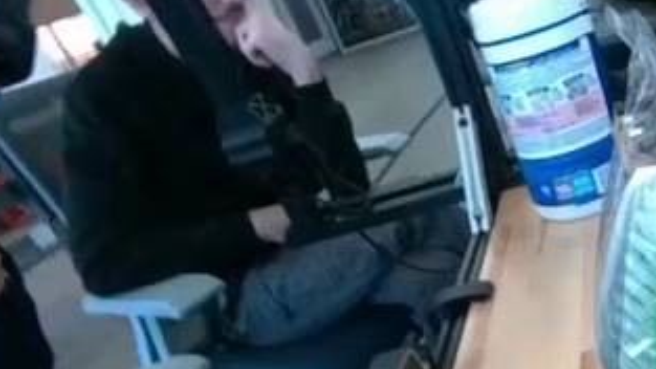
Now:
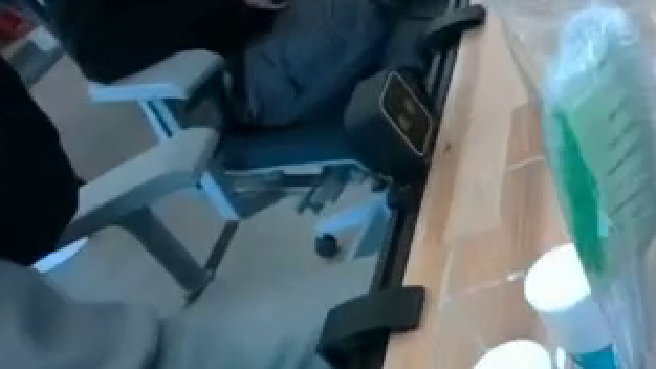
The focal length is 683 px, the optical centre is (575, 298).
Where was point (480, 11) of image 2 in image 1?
[490, 287]
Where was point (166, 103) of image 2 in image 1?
[158, 321]
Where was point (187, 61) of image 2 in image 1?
[188, 284]
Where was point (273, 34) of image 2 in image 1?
[275, 264]
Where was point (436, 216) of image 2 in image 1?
out of view
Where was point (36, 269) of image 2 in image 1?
out of view
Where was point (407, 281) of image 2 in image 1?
out of view
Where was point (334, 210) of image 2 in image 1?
out of view
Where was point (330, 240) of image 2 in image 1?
out of view
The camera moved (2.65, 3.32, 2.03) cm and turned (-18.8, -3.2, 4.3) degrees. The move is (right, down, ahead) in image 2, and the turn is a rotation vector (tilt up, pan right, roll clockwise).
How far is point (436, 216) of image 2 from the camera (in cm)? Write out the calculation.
Same point in image 1: out of view, so can't triangulate
Depth ≈ 39.0 cm
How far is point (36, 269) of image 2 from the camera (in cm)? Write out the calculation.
Same point in image 1: out of view, so can't triangulate
Depth ≈ 71.6 cm
